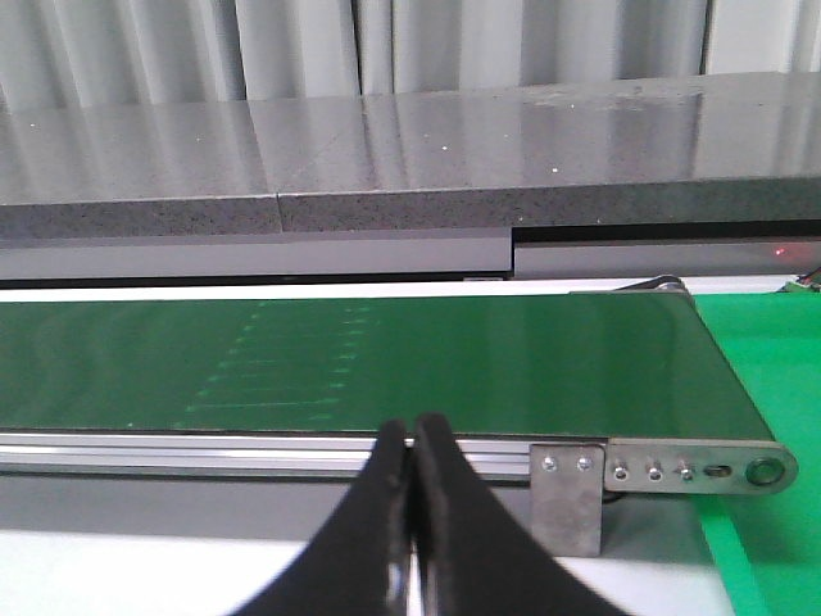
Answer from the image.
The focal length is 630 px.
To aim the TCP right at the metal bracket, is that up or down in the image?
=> down
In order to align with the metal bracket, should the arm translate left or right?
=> right
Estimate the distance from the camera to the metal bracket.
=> 28.8 centimetres
